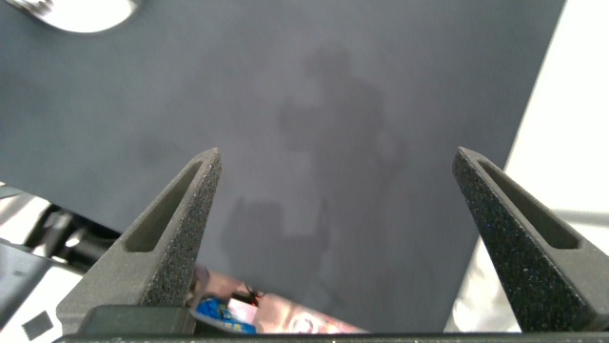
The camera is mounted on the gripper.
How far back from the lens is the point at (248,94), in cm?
The camera is 38.1 cm from the point at (248,94).
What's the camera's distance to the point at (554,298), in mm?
It's roughly 73 mm from the lens.
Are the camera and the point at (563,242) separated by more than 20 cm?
No
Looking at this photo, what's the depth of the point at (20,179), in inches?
It's roughly 13.3 in from the lens.
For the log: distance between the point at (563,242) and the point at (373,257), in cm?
33.0 cm
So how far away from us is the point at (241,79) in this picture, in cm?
Close to 38.0 cm.
